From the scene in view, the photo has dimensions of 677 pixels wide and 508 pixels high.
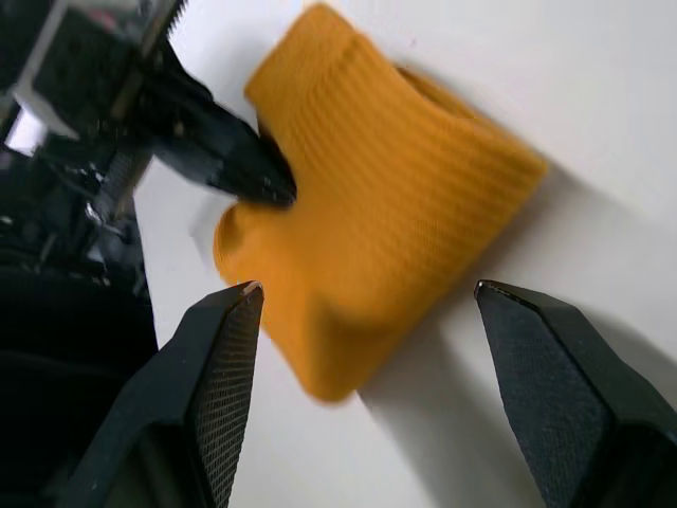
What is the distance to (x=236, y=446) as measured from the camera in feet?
0.261

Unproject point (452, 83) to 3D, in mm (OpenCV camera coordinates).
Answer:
(36, -53, 129)

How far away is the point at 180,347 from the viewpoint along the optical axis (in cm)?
6.8

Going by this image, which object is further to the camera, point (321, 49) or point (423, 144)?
point (321, 49)

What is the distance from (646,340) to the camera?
0.079 metres

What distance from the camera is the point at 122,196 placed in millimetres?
188

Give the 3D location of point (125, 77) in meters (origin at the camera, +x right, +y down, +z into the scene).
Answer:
(-0.075, -0.062, 0.144)

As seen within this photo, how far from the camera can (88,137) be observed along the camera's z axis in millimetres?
148

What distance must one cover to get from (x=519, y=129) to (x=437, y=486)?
0.304ft

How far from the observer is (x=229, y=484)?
2.93 inches

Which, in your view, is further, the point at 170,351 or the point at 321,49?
the point at 321,49

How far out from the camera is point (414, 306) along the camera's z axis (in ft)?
0.351

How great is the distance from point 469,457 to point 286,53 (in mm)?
141

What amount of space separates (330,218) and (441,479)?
7.7 cm

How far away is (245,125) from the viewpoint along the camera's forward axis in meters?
0.155

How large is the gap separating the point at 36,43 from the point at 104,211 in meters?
0.076

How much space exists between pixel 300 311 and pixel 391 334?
0.101 feet

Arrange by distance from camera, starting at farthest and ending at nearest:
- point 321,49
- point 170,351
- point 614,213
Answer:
point 321,49, point 614,213, point 170,351

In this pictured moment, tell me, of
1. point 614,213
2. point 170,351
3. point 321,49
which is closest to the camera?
point 170,351

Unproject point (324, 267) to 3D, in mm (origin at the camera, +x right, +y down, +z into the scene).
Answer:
(-4, 5, 125)

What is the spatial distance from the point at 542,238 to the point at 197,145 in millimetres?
122

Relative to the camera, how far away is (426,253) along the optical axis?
9.7 cm
